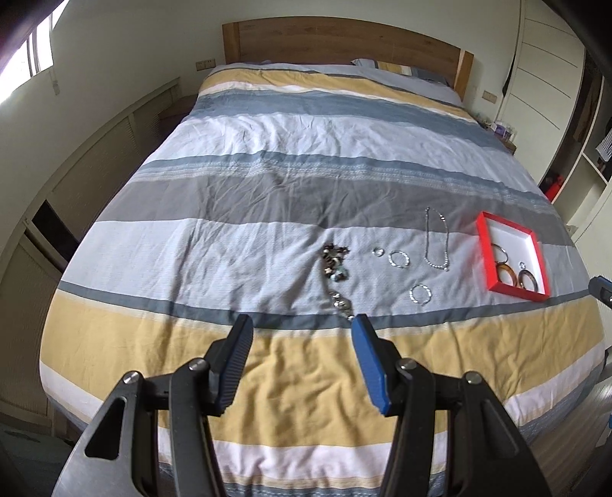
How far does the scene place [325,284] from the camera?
37.4 centimetres

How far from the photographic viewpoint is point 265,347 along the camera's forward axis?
31.7 cm

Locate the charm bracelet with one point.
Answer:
[337, 275]

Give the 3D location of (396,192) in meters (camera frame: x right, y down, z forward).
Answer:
(0.220, -0.153, 0.508)

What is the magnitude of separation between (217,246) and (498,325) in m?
0.558

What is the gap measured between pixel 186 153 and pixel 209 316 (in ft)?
1.773

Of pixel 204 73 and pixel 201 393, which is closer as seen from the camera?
pixel 201 393

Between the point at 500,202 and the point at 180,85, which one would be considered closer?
the point at 500,202

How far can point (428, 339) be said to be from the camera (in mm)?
319

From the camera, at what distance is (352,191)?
1.659 ft

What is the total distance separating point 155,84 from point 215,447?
1950 mm

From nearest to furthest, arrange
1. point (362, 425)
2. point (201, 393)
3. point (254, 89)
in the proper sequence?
point (201, 393), point (362, 425), point (254, 89)

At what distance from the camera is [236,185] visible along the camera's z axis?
508 mm

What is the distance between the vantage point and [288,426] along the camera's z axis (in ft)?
0.835

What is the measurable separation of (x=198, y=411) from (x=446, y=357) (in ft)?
1.210

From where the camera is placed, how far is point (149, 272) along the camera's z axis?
1.194 ft

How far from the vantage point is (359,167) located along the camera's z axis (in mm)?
563

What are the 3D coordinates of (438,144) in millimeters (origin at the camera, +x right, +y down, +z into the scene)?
(505, -423, 695)
